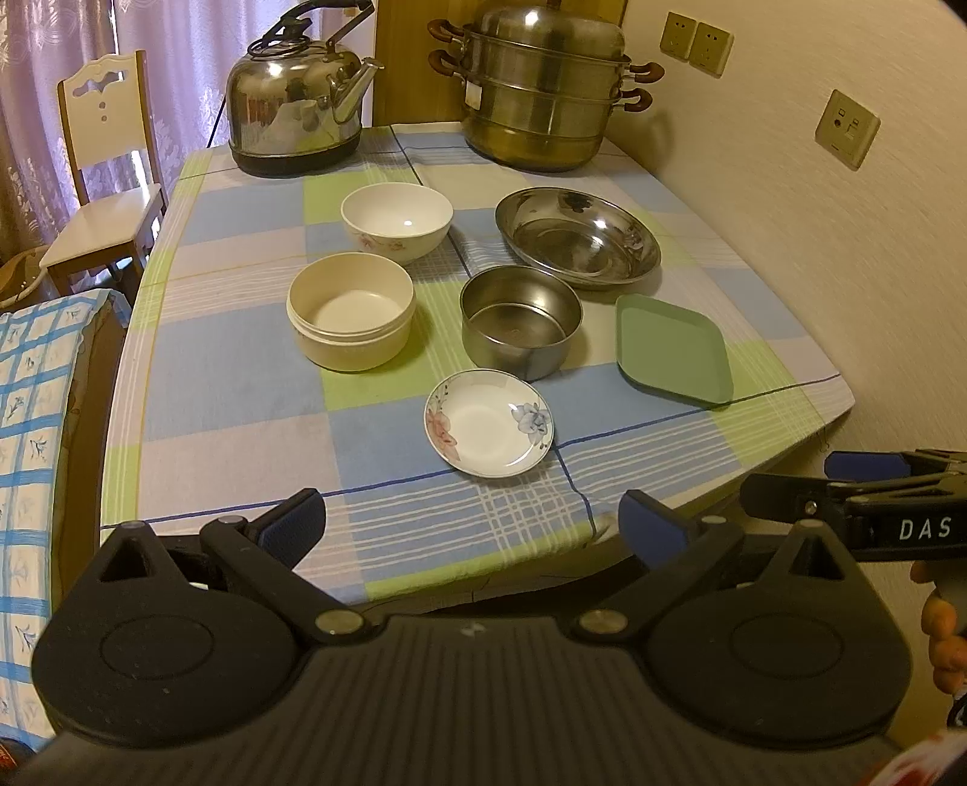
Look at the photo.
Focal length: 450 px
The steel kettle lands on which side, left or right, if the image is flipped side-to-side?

right

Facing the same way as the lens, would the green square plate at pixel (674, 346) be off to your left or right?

right

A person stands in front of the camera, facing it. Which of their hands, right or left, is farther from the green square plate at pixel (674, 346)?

right

